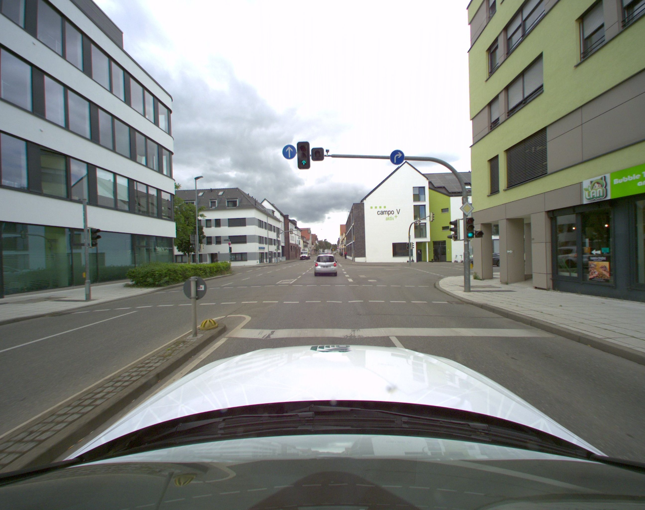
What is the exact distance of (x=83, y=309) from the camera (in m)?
9.00

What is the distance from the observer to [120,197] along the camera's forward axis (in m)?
16.0

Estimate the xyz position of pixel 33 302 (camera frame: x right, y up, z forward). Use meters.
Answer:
(-12.26, -2.02, 10.07)

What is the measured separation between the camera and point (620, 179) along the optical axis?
7077 millimetres

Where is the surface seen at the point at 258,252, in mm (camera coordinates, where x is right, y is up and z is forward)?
(-11341, 119, 39779)

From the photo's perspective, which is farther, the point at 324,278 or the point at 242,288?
the point at 324,278

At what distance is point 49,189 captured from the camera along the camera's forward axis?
1278 centimetres

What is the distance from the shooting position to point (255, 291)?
10.6m

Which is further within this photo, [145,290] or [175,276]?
[175,276]

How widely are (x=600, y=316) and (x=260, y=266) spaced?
34504mm

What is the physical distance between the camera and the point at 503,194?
12057 millimetres

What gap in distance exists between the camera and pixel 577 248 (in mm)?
8698

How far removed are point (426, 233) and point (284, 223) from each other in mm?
35353

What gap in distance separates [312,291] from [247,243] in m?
31.1

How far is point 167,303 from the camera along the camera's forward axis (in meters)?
9.09

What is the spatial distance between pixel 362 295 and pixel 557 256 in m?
8.48

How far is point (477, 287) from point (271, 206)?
52.0 meters

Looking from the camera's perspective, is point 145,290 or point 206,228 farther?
point 206,228

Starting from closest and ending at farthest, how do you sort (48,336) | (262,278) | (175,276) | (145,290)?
(48,336) → (145,290) → (175,276) → (262,278)

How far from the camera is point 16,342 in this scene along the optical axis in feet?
17.0

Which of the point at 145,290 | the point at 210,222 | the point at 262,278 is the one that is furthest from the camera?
the point at 210,222

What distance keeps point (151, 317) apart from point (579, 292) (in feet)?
45.6

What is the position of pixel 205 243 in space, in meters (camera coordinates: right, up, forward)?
(-19.56, 1.60, 38.95)
